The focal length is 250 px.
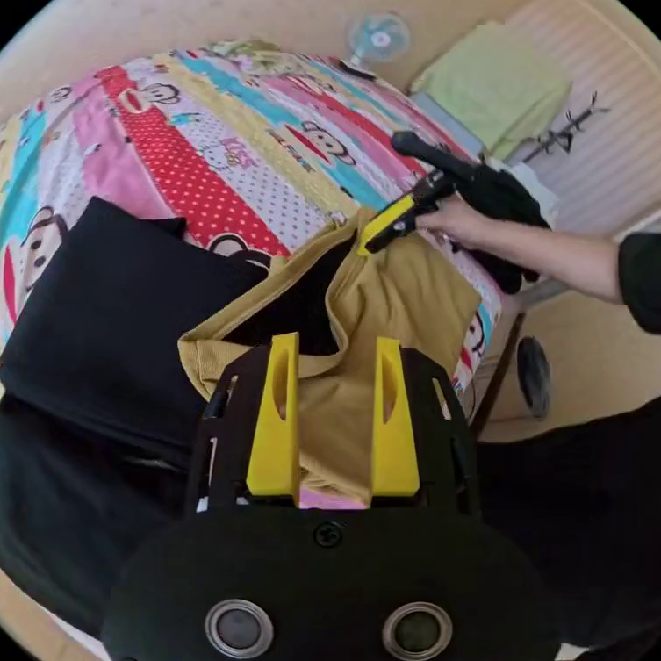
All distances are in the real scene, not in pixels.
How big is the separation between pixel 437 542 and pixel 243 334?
0.726 ft

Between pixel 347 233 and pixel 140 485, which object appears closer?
pixel 140 485

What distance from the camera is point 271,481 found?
0.061 metres

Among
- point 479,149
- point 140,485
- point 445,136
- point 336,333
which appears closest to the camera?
point 140,485

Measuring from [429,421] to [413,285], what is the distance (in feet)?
1.073

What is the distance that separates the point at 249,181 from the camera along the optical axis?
1.196 feet

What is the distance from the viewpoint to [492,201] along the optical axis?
459 mm

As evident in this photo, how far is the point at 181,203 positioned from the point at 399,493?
41.6 centimetres

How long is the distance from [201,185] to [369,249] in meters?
0.283

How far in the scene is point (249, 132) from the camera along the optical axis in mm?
406

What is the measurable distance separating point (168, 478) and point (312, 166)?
55.2 centimetres

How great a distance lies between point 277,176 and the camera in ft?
1.295

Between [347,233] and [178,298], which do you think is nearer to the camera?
[178,298]

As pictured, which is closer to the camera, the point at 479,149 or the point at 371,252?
the point at 371,252

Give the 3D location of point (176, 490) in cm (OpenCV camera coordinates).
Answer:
(-14.5, 14.5, 17.3)

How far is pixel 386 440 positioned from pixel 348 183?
1.725 feet

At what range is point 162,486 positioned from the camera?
6.68 inches

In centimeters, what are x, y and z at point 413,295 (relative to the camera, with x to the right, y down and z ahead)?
(12.8, -5.5, 36.7)

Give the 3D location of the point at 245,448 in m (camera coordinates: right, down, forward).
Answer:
(-0.027, 0.036, 0.069)

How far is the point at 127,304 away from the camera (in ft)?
0.629

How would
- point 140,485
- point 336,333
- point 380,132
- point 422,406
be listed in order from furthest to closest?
point 380,132
point 336,333
point 140,485
point 422,406

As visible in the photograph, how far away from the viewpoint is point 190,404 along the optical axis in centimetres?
18.7

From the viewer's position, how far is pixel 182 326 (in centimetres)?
20.6
